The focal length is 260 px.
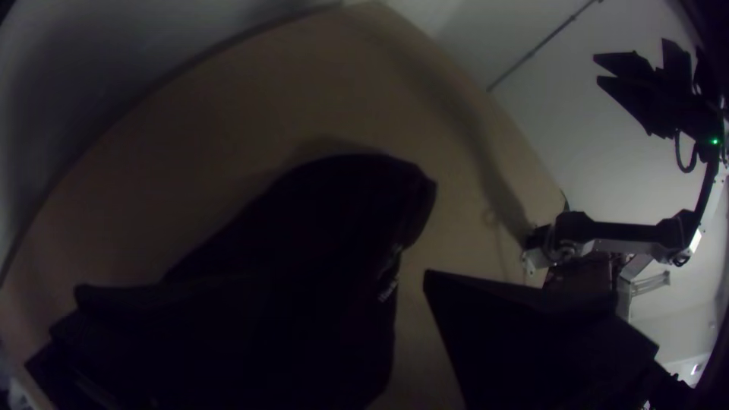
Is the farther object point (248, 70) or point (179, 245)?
point (248, 70)

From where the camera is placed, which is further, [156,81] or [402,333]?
[156,81]

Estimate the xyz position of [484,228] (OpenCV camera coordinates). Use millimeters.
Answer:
(243, 32, 416)

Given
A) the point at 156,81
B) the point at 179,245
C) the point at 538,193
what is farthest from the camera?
the point at 538,193

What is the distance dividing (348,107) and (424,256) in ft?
0.849

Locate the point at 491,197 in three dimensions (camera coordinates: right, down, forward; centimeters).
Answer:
(27.6, -2.3, 44.2)

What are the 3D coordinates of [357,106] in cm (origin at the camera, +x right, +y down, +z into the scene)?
(1.8, -16.9, 40.5)

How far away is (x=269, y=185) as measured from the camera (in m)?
0.328

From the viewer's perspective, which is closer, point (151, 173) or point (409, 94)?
point (151, 173)

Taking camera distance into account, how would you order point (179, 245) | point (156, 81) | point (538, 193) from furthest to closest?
point (538, 193)
point (156, 81)
point (179, 245)

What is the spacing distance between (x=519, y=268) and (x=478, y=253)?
0.124 metres

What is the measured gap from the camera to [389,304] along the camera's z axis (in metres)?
0.318

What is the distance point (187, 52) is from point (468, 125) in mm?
602

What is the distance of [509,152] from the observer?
0.505 metres

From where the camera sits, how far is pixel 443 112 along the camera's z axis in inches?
18.31

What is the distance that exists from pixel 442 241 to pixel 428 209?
0.053 m

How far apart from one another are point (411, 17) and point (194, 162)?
123.4 cm

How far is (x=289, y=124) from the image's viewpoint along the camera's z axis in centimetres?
36.1

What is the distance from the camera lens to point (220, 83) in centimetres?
34.5

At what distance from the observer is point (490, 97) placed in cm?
54.8

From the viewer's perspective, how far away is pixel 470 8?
96.0cm

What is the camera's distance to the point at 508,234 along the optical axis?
432 millimetres

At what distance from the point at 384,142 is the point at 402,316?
261 mm
